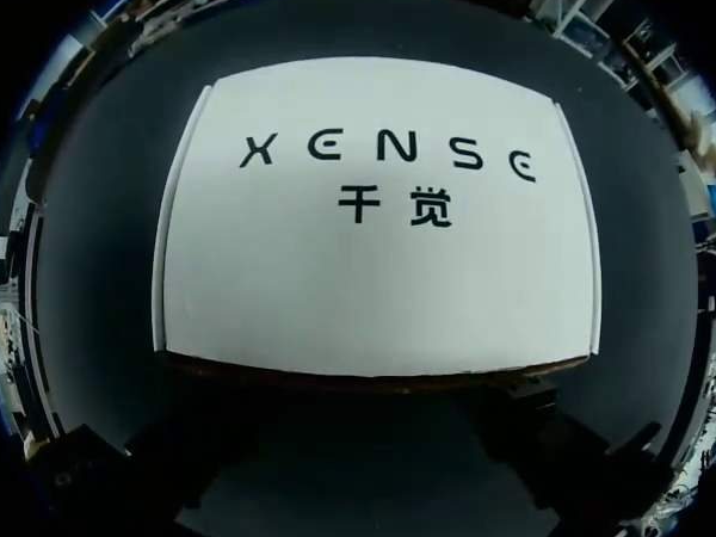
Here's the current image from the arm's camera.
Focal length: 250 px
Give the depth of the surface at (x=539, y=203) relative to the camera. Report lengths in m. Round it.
About 0.09 m.
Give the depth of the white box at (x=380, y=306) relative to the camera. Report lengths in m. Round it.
About 0.09 m.
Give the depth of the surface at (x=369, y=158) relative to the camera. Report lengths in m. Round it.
About 0.09 m.
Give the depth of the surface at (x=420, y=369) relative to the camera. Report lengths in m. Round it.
About 0.08 m.
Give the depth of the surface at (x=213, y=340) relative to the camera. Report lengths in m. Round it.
About 0.09 m.
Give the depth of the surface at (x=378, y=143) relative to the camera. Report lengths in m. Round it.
About 0.09 m.
